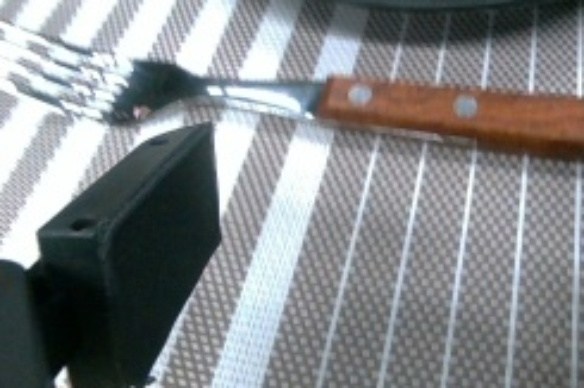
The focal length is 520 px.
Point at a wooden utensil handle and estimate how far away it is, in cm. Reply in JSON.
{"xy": [544, 124], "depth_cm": 12.8}
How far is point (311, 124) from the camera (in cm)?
14.5
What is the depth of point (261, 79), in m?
0.154
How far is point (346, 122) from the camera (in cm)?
13.9
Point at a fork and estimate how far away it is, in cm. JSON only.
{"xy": [98, 86], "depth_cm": 16.0}
